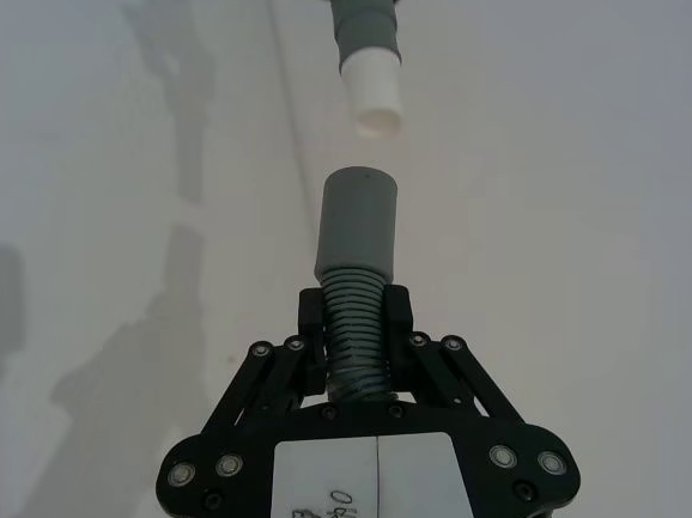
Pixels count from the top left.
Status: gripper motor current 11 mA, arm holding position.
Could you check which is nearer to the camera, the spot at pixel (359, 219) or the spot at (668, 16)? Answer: The spot at pixel (359, 219)
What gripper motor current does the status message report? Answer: The reported gripper motor current is 11 mA.
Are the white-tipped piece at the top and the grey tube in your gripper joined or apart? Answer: Apart, with a gap between
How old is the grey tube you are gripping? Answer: I can't tell the tube's age from the photo.
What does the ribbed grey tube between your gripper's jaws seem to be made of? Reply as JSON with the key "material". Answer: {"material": "plastic"}
